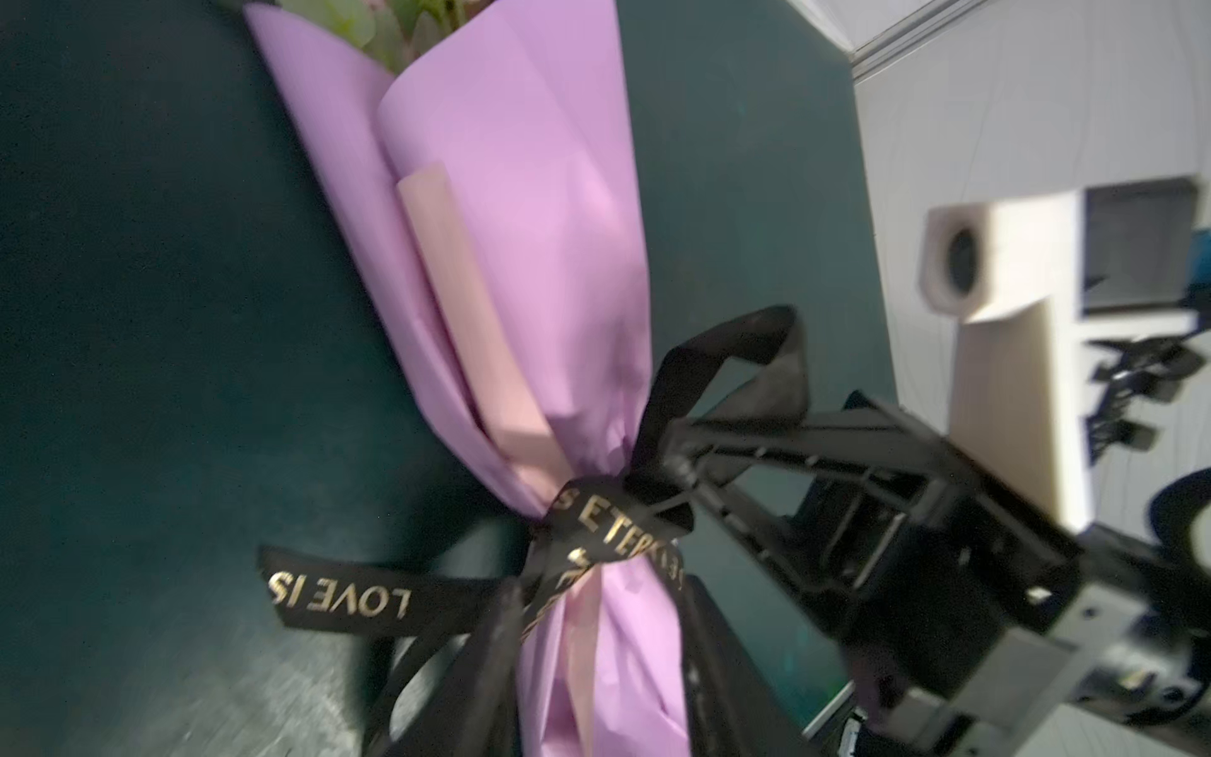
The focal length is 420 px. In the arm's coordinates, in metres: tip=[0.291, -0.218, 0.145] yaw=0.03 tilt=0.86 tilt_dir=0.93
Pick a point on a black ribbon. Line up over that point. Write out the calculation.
Black ribbon: at (609, 530)
Going straight down, the gripper lands at: (423, 526)
Offset right in the picture ≈ 0.044 m
Offset up in the picture ≈ 0.006 m
Picture right, in the arm's axes = (cos(yaw), sin(yaw)) = (cos(0.03), sin(0.03)) = (1.000, 0.030)
Picture up, in the arm's axes = (-sin(yaw), cos(yaw)) = (-0.030, 1.000)
Move = offset right * picture right + offset up * picture up = 0.044 * (1.000, 0.030) + 0.006 * (-0.030, 1.000) = (0.044, 0.007) m
New position = tip + move = (0.291, -0.218) + (0.044, 0.007) = (0.335, -0.211) m
Length of the move = sqrt(0.044^2 + 0.007^2) = 0.045 m
Lined up before moving (within 0.02 m)? 0.045 >= 0.02, so no
